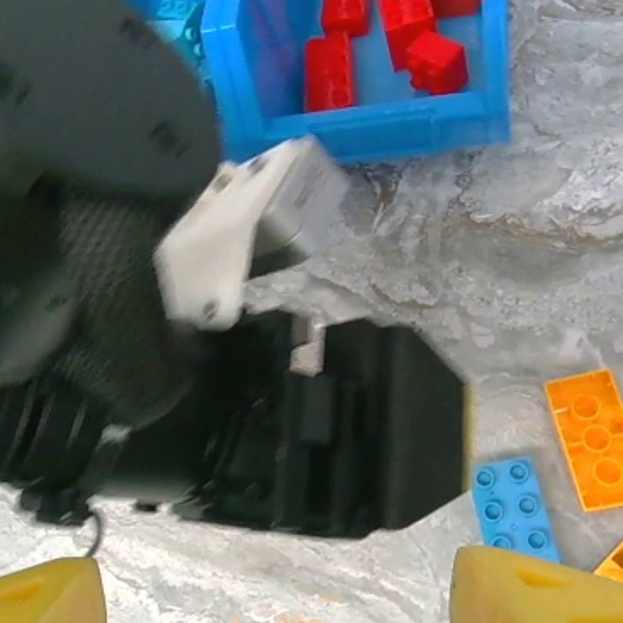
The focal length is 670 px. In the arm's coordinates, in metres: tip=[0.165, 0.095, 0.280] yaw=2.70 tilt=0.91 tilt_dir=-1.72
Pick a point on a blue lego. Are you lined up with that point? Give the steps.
Blue lego: pixel (513, 518)
Where the gripper would land if lowered straight down: (466, 607)
Gap right in the image ≈ 0.029 m
Gap up in the image ≈ 0.039 m
Image right, in the arm's axes = (cos(yaw), sin(yaw)) = (cos(2.70), sin(2.70)) = (-0.904, 0.427)
Image up, in the arm's axes = (-sin(yaw), cos(yaw)) = (-0.427, -0.904)
Move = gap right × image right + gap up × image up = 0.029 × (-0.904, 0.427) + 0.039 × (-0.427, -0.904) = (-0.043, -0.023) m
New position = tip + move = (0.165, 0.095) + (-0.043, -0.023) = (0.122, 0.072) m
Length of the move = √((-0.043)² + (-0.023)²) = 0.049 m
Lined up (within 0.02 m)? 0.049 ≥ 0.02, so no
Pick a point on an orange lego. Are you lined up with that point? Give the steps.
Orange lego: pixel (608, 467)
Where the gripper would land if lowered straight down: (466, 607)
Gap right in the image ≈ 0.074 m
Gap up in the image ≈ 0.058 m
Image right, in the arm's axes = (cos(yaw), sin(yaw)) = (cos(2.70), sin(2.70)) = (-0.904, 0.427)
Image up, in the arm's axes = (-sin(yaw), cos(yaw)) = (-0.427, -0.904)
Move = gap right × image right + gap up × image up = 0.074 × (-0.904, 0.427) + 0.058 × (-0.427, -0.904) = (-0.092, -0.021) m
New position = tip + move = (0.165, 0.095) + (-0.092, -0.021) = (0.073, 0.074) m
Length of the move = √((-0.092)² + (-0.021)²) = 0.094 m
Lined up (within 0.02 m)? 0.094 ≥ 0.02, so no
